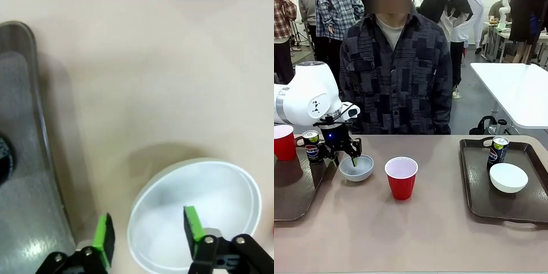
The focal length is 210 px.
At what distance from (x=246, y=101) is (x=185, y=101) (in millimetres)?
71

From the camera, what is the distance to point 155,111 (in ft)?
0.571

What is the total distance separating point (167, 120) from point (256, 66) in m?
0.118

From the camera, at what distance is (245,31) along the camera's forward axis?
175mm

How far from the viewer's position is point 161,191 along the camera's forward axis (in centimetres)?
17.0

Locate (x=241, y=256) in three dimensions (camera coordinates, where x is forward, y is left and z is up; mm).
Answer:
(84, -54, -61)

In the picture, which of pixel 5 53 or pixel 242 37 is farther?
pixel 242 37

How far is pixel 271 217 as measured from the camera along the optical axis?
23.3 cm

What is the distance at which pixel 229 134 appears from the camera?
0.637ft

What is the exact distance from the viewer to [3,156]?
0.139 metres

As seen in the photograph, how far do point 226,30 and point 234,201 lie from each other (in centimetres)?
16.5

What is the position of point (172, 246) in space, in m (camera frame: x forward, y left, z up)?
(0.181, -0.035, -0.107)

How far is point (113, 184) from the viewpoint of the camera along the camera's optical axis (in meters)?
0.178

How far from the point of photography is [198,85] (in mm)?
177

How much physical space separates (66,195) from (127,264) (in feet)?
0.360

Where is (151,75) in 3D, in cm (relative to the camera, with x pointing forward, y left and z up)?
(16.7, -1.2, 5.1)

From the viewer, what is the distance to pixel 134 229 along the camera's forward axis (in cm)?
16.7

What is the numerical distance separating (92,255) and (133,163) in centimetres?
9.4

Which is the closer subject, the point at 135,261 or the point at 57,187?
the point at 57,187

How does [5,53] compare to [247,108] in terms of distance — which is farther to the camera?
[247,108]

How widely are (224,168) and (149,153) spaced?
0.067 meters
